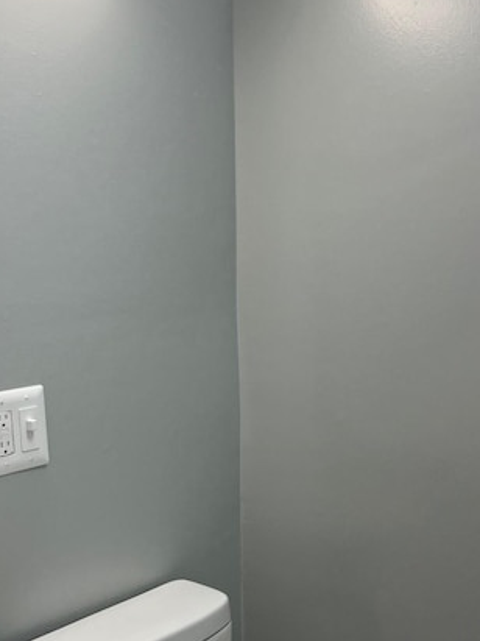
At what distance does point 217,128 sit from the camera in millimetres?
2023

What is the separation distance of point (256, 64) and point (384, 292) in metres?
0.55

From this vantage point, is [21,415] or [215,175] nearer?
[21,415]

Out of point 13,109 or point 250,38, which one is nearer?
point 13,109

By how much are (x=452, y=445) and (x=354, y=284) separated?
1.22 feet

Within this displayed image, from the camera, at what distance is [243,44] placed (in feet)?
6.70

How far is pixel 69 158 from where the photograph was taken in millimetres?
1699

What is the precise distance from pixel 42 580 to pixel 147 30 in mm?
1025

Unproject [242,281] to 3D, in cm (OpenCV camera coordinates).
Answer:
(1, -8, 208)

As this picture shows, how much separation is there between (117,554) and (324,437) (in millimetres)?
483

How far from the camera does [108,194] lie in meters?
1.78

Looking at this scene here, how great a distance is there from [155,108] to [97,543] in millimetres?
826

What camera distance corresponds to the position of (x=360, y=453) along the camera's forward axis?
190cm

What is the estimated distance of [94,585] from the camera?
1739 mm

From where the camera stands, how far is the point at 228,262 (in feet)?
6.77

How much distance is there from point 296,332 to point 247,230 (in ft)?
0.82

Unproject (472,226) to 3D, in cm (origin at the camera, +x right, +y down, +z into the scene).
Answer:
(42, -17, 174)

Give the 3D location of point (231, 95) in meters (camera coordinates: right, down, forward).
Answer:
(-0.02, -0.46, 2.06)

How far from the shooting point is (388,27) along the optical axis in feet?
6.01

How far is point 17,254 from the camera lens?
1605 mm
